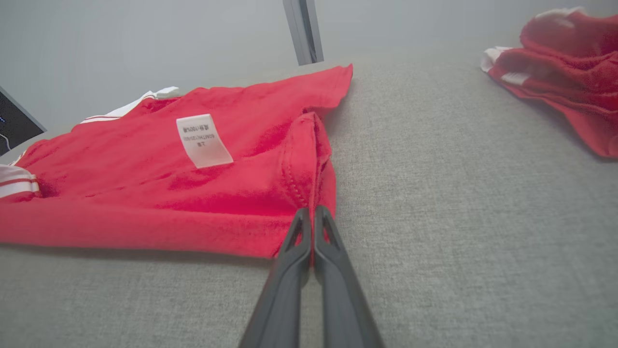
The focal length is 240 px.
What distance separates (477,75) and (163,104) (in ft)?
1.165

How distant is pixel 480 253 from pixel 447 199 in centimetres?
3.3

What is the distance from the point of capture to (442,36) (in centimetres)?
54.4

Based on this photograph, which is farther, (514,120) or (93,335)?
(514,120)

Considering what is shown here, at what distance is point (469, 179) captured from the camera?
0.139 meters

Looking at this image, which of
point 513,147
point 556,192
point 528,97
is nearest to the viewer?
point 556,192

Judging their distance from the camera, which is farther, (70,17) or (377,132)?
(70,17)

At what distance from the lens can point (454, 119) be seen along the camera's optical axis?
0.579 ft

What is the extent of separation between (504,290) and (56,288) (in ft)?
0.873

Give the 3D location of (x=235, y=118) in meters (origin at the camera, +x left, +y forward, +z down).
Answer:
(0.070, 0.230, -0.072)

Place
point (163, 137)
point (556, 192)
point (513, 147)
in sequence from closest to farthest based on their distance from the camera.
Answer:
1. point (556, 192)
2. point (513, 147)
3. point (163, 137)

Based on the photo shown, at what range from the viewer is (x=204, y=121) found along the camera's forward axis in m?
0.134

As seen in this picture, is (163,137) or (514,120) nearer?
(514,120)

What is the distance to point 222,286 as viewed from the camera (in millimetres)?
129

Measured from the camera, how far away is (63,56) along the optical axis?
0.641m

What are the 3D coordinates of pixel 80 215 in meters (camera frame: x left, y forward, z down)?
(0.152, 0.155, 0.015)

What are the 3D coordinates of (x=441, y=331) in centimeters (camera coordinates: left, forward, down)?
(-5.6, 9.7, 5.8)

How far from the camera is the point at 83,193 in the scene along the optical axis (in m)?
0.195

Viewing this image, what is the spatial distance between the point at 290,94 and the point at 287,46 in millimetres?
465

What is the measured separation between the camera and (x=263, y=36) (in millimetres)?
581

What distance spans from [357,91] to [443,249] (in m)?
0.177

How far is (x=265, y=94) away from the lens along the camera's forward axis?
25.2cm

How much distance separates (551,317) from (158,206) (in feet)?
0.703
